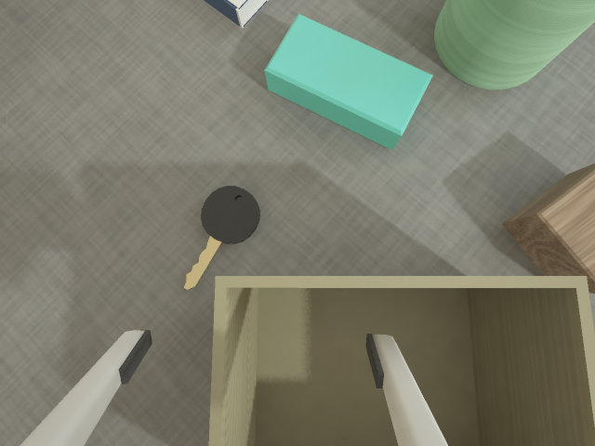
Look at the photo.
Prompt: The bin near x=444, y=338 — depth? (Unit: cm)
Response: Looks like 14.4 centimeters.

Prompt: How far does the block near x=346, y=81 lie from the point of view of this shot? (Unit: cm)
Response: 14.8 centimeters or so.

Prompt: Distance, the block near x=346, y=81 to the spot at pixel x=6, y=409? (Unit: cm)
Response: Looks like 20.3 centimeters.

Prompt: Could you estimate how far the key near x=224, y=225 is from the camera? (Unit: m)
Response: Somewhere near 0.154 meters.

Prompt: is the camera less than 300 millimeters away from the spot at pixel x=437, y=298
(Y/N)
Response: Y.

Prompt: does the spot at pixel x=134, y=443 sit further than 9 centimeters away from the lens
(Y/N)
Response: Y.

